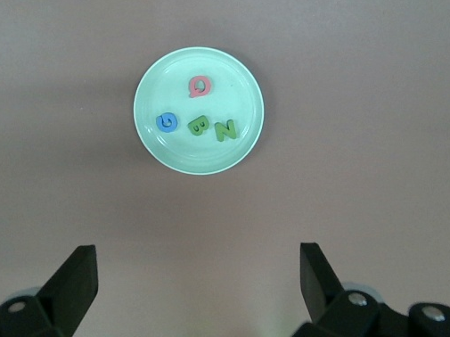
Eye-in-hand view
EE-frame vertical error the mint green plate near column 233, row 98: up by 0.056 meters
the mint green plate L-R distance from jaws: right by 0.034 meters
